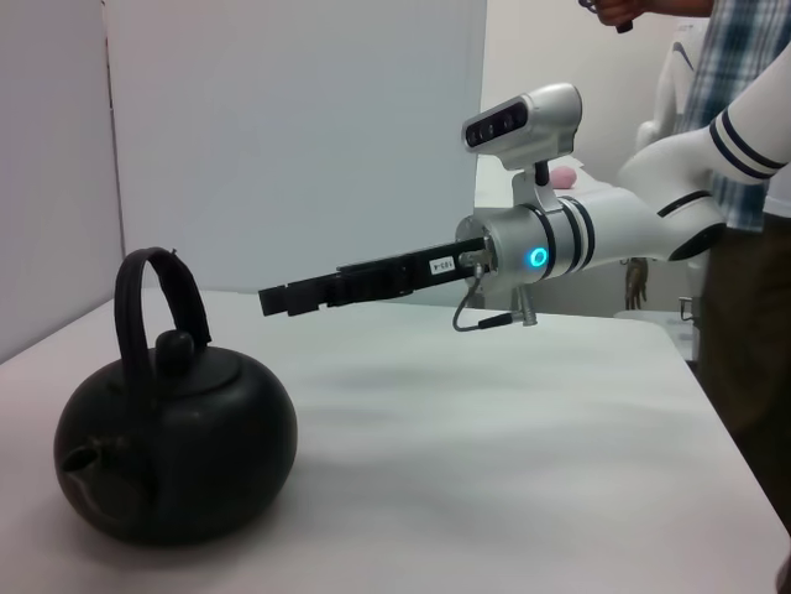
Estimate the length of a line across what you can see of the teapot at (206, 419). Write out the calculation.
Physical span ≈ 12.0 cm
Edges: (93, 374), (294, 455)
Apparent span = √((294 − 93)² + (455 − 374)²) = 217 px
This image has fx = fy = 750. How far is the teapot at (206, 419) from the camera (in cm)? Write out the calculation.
Depth = focal length × physical span ÷ apparent span = 750 × 12.0 ÷ 217 = 41.5 cm
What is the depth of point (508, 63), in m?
2.439
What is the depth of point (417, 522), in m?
0.439
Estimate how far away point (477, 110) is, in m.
0.782
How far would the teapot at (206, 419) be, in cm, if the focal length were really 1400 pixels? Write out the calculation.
Depth = focal length × physical span ÷ apparent span = 1400 × 12.0 ÷ 217 = 77.4 cm
